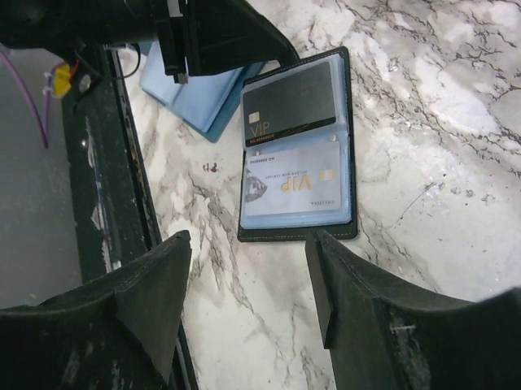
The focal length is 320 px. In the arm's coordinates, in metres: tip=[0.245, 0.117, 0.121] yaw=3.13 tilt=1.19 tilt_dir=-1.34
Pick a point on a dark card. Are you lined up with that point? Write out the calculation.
Dark card: pixel (294, 105)
Going straight down, the gripper lands at: (332, 253)
Error right in the image ≈ -0.018 m
Error up in the image ≈ 0.123 m
Image right, in the arm's axes = (cos(yaw), sin(yaw)) = (cos(3.13), sin(3.13)) = (-1.000, 0.012)
Image up, in the arm's axes = (-sin(yaw), cos(yaw)) = (-0.012, -1.000)
Move = error right × image right + error up × image up = -0.018 × (-1.000, 0.012) + 0.123 × (-0.012, -1.000) = (0.017, -0.123) m
New position = tip + move = (0.245, 0.117) + (0.017, -0.123) = (0.262, -0.006) m
Distance to move = √(0.017² + (-0.123)²) = 0.124 m
Lined up (within 0.02 m)? 0.124 ≥ 0.02, so no
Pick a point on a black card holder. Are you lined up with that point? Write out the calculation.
Black card holder: pixel (344, 231)
Going straight down, the gripper lands at: (332, 253)
Error right in the image ≈ 0.014 m
Error up in the image ≈ 0.015 m
Image right, in the arm's axes = (cos(yaw), sin(yaw)) = (cos(3.13), sin(3.13)) = (-1.000, 0.012)
Image up, in the arm's axes = (-sin(yaw), cos(yaw)) = (-0.012, -1.000)
Move = error right × image right + error up × image up = 0.014 × (-1.000, 0.012) + 0.015 × (-0.012, -1.000) = (-0.014, -0.015) m
New position = tip + move = (0.245, 0.117) + (-0.014, -0.015) = (0.231, 0.102) m
Distance to move = √((-0.014)² + (-0.015)²) = 0.021 m
Lined up (within 0.02 m)? 0.021 ≥ 0.02, so no
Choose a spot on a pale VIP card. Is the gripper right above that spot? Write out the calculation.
Pale VIP card: pixel (297, 180)
Going straight down, the gripper lands at: (332, 253)
Error right in the image ≈ -0.021 m
Error up in the image ≈ 0.059 m
Image right, in the arm's axes = (cos(yaw), sin(yaw)) = (cos(3.13), sin(3.13)) = (-1.000, 0.012)
Image up, in the arm's axes = (-sin(yaw), cos(yaw)) = (-0.012, -1.000)
Move = error right × image right + error up × image up = -0.021 × (-1.000, 0.012) + 0.059 × (-0.012, -1.000) = (0.020, -0.059) m
New position = tip + move = (0.245, 0.117) + (0.020, -0.059) = (0.265, 0.058) m
Distance to move = √(0.020² + (-0.059)²) = 0.062 m
Lined up (within 0.02 m)? 0.062 ≥ 0.02, so no
